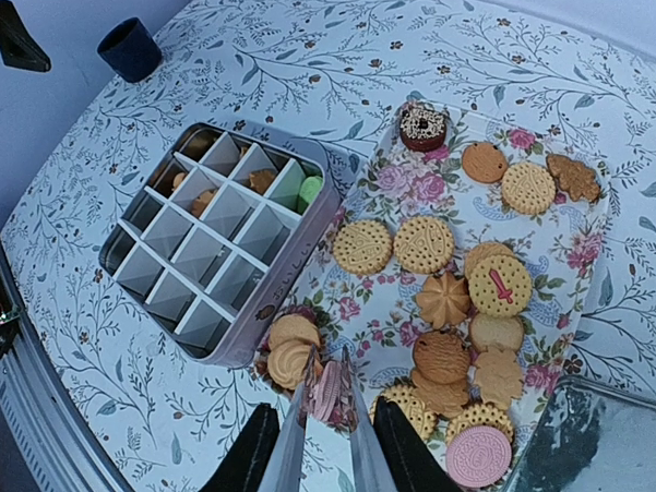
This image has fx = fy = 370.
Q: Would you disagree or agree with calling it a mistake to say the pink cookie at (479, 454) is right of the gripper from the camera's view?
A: disagree
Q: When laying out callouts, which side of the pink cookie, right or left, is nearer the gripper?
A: left
